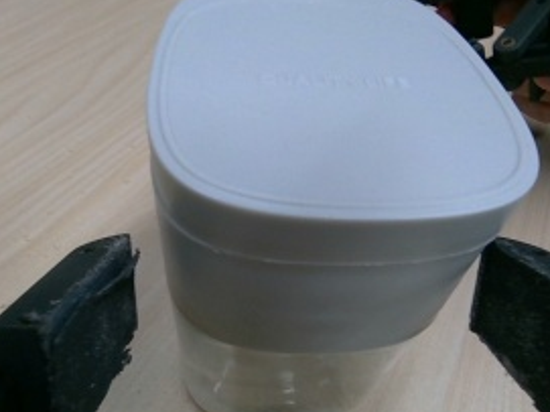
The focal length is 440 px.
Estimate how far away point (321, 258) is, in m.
0.082
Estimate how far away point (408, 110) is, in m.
0.094
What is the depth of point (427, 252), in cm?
8.4
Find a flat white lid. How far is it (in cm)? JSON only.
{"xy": [333, 100], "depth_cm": 9.5}
